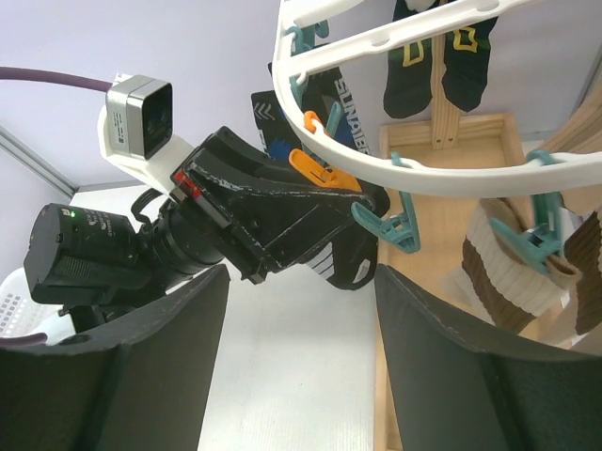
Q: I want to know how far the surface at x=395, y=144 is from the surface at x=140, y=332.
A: ~71.8 cm
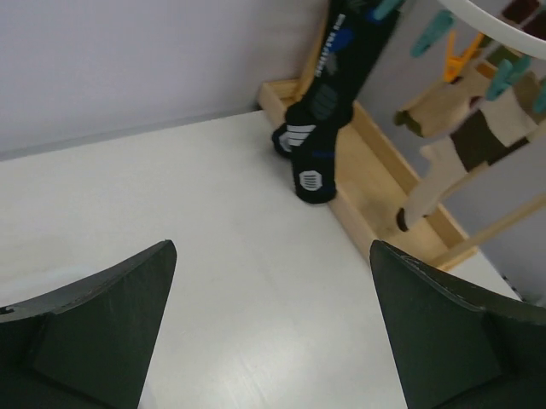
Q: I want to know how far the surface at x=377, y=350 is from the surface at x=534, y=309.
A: ~56.1 cm
